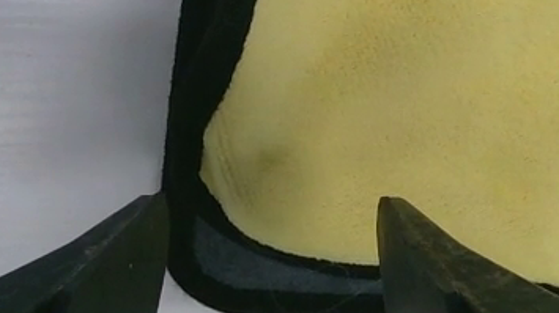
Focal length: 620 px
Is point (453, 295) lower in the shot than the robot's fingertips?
yes

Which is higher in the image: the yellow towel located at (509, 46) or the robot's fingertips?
the yellow towel located at (509, 46)

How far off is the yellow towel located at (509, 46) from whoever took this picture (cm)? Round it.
about 19 centimeters

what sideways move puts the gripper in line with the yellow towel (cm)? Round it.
right by 7 centimeters

